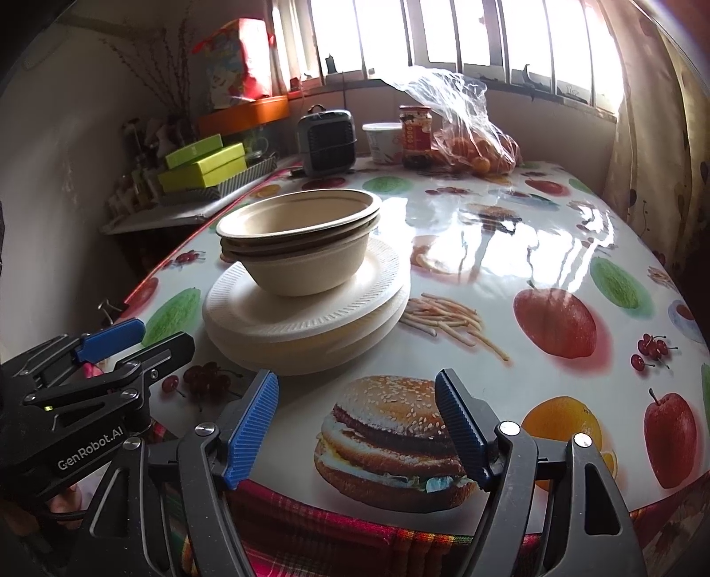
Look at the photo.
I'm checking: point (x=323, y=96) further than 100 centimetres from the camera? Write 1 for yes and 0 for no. 0
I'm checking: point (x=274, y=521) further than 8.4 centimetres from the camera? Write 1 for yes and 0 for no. 1
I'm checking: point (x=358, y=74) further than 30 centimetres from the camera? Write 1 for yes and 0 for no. 1
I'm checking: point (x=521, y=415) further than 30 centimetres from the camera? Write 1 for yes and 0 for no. 0
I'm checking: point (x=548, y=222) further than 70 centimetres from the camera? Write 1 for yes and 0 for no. 0
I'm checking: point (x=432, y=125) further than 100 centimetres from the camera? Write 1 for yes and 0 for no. 0
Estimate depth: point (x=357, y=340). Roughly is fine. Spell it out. sixteen centimetres
